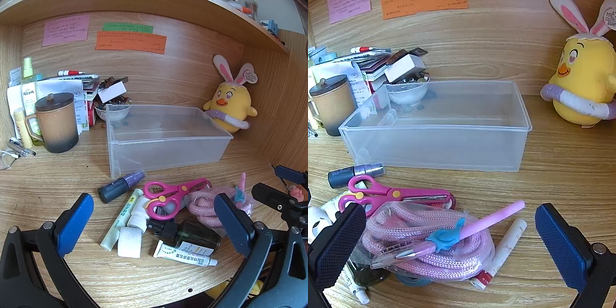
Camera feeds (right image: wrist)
Input: Estimate depth: point column 552, row 233.
Output: 0.086 meters
Input: Say the depth of point column 570, row 191.
Output: 0.236 meters
Input: Is distance camera to point column 353, row 150 smaller than 0.5 meters?
Output: yes
Input: How far back from the lens is point column 573, row 133?
Output: 0.333 meters
Input: Tell me the distance from the viewpoint to point column 396, row 248.
Output: 0.143 meters
Input: Okay, how far behind point column 601, row 80 does point column 536, row 123 sit?
Output: 0.113 meters
Input: How distant is point column 573, row 133 from point column 601, row 80?
Output: 0.115 meters
